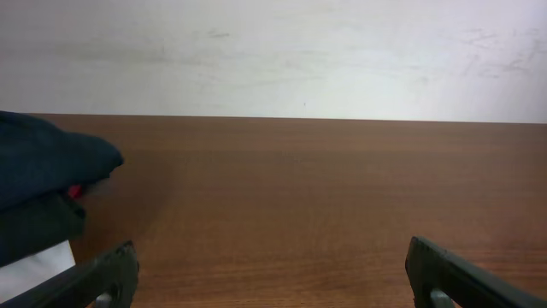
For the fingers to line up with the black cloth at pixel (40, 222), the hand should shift 19.1 centimeters to the left.
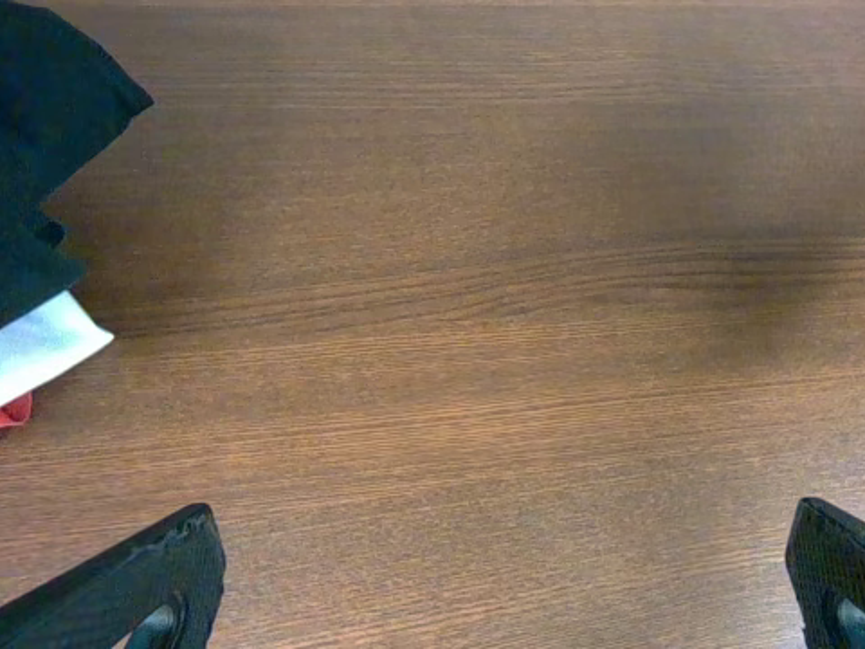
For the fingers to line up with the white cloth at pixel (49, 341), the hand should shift 24.7 centimeters to the left.
